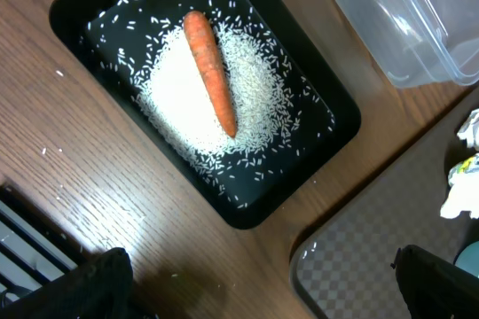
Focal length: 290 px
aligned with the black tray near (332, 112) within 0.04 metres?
nope
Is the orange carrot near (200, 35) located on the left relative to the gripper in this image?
yep
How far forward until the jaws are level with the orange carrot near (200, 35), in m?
roughly 0.234 metres
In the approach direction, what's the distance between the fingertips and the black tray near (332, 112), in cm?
roughly 26.4 centimetres
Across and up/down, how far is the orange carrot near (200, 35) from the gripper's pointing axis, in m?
left 0.061 metres / up 0.058 metres
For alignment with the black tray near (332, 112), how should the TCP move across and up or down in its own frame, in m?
right 0.083 metres / down 0.027 metres
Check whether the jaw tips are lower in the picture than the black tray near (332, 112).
yep
